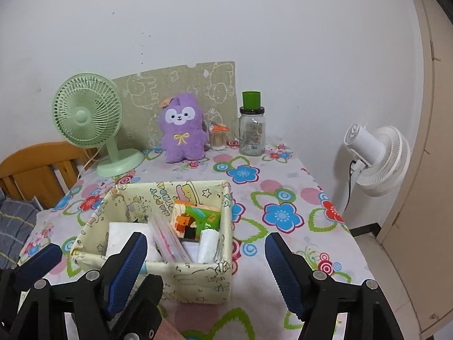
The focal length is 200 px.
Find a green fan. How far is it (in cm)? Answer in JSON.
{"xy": [87, 103], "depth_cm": 41.0}
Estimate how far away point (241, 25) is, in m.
0.482
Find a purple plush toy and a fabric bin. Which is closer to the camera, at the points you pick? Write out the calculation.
Purple plush toy: at (184, 139), depth ≈ 56.7 cm
Fabric bin: at (188, 283), depth ≈ 19.5 cm
Comparison: 19.5 < 56.7
Closer to the camera: fabric bin
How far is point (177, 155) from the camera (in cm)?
58.4
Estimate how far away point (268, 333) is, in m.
0.184
